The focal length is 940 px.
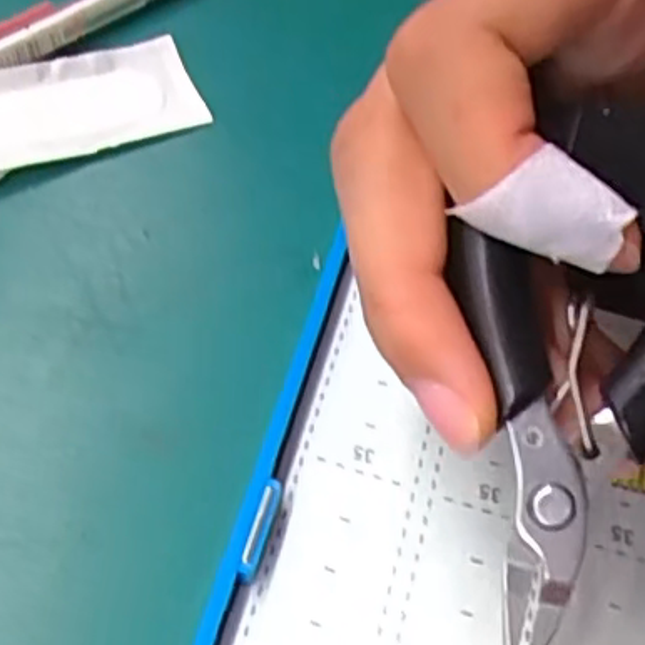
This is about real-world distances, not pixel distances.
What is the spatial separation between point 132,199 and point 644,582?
13.4 centimetres

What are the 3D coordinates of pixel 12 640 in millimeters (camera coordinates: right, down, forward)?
(-54, 56, 164)

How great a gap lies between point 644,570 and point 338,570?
5.7cm

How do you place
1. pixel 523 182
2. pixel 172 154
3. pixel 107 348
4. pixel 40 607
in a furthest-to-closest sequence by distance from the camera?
pixel 172 154
pixel 107 348
pixel 40 607
pixel 523 182

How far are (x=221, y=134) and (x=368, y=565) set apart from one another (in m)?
0.112

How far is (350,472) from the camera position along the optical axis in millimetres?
183

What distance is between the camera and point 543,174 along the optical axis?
0.133 meters

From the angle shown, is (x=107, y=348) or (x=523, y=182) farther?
(x=107, y=348)

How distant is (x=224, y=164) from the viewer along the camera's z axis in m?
0.227

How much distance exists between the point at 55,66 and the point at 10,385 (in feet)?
0.282

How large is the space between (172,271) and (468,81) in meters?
0.095

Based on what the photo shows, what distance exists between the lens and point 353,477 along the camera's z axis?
0.182 meters

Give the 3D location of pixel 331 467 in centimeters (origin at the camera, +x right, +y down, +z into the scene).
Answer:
(0.2, 2.8, 18.2)

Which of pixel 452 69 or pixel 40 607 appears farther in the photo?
pixel 40 607

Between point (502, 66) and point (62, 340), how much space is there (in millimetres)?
109

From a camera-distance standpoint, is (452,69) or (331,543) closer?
(452,69)

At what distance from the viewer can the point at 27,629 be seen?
165 mm

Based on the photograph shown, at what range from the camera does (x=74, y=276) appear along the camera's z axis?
0.668 feet

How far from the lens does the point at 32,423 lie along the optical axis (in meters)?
0.184

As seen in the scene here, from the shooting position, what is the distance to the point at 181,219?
0.216 metres

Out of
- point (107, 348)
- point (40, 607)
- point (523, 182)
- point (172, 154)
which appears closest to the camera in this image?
point (523, 182)

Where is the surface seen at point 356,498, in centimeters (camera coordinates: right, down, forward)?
(0.6, 3.3, 18.0)

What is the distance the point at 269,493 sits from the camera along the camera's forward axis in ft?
0.563
